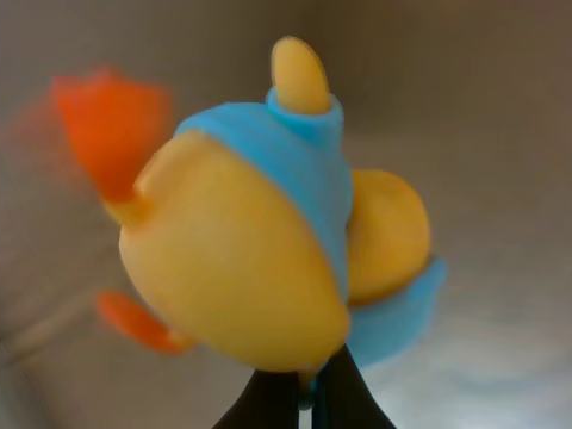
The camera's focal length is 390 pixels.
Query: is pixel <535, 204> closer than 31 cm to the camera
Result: Yes.
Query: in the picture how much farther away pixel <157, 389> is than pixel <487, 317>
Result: 6.0 cm.
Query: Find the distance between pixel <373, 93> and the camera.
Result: 23.6 cm.
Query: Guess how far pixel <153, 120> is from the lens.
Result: 27.3 cm.
